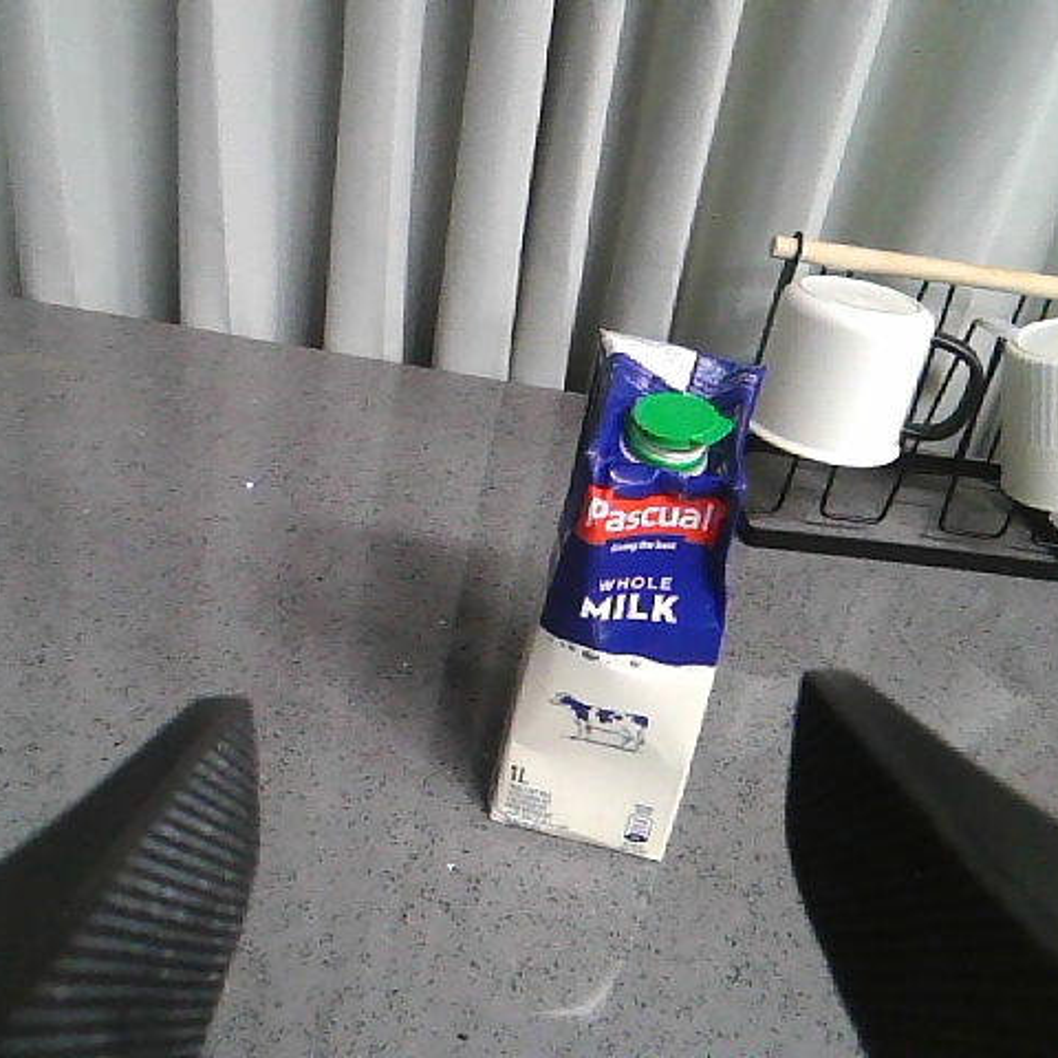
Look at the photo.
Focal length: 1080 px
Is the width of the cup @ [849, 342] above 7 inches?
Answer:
no
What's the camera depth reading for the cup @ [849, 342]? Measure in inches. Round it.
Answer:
24
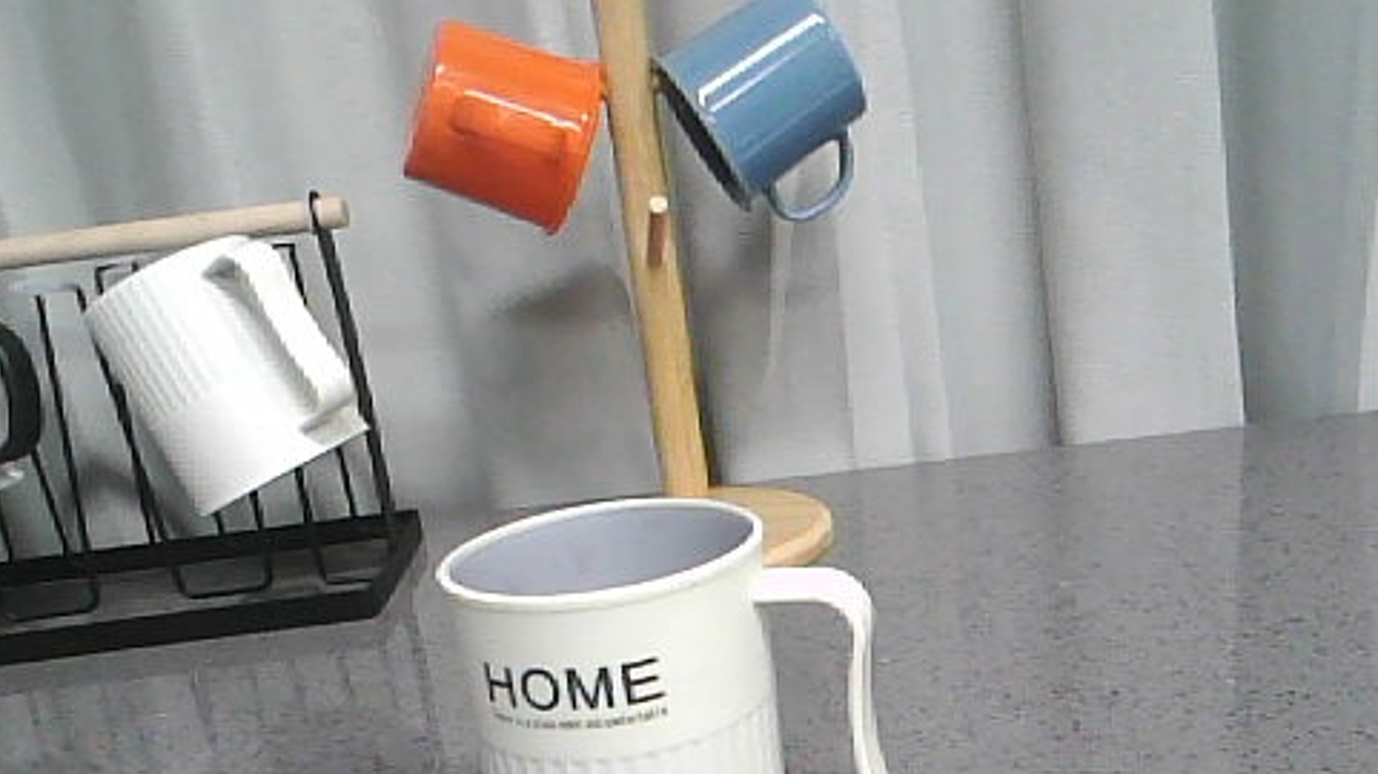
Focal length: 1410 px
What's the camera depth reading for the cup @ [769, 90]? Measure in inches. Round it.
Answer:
23
